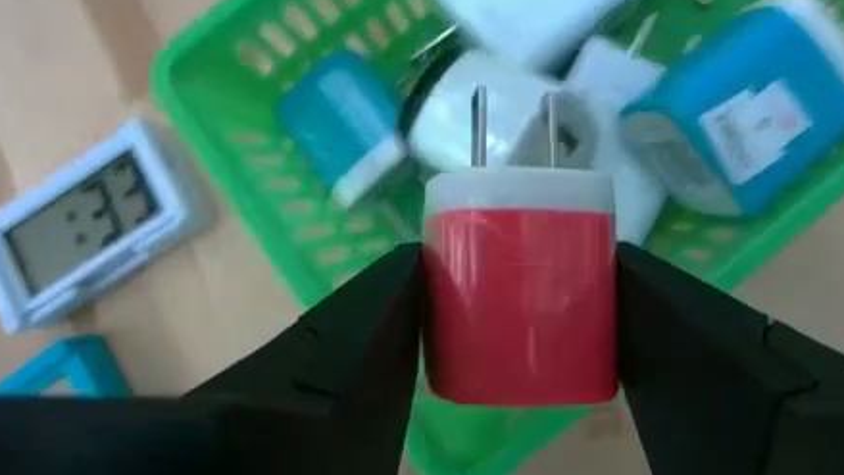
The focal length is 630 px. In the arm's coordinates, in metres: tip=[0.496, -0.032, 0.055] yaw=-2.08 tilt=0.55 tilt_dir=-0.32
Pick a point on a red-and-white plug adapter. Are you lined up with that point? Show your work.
Red-and-white plug adapter: at (518, 281)
Going straight down, the gripper lands at: (518, 265)
Offset right in the picture ≈ 0.000 m
Offset up in the picture ≈ -0.002 m
Picture right, in the arm's axes = (cos(yaw), sin(yaw)) = (cos(-2.08), sin(-2.08)) = (-0.487, -0.873)
Picture up, in the arm's axes = (-sin(yaw), cos(yaw)) = (0.873, -0.487)
Move = offset right × picture right + offset up × picture up = 0.000 × (-0.487, -0.873) + (-0.002) × (0.873, -0.487) = (-0.002, 0.001) m
New position = tip + move = (0.496, -0.032) + (-0.002, 0.001) = (0.494, -0.031) m
Distance to move = √((-0.002)² + 0.001²) = 0.002 m
Lined up (within 0.02 m)? 0.002 < 0.02, so yes
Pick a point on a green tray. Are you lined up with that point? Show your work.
Green tray: at (235, 47)
Going straight down, the gripper lands at: (518, 265)
Offset right in the picture ≈ -0.063 m
Offset up in the picture ≈ 0.049 m
Picture right, in the arm's axes = (cos(yaw), sin(yaw)) = (cos(-2.08), sin(-2.08)) = (-0.487, -0.873)
Picture up, in the arm's axes = (-sin(yaw), cos(yaw)) = (0.873, -0.487)
Move = offset right × picture right + offset up × picture up = -0.063 × (-0.487, -0.873) + 0.049 × (0.873, -0.487) = (0.073, 0.031) m
New position = tip + move = (0.496, -0.032) + (0.073, 0.031) = (0.569, -0.001) m
Distance to move = √(0.073² + 0.031²) = 0.079 m
Lined up (within 0.02 m)? 0.079 ≥ 0.02, so no
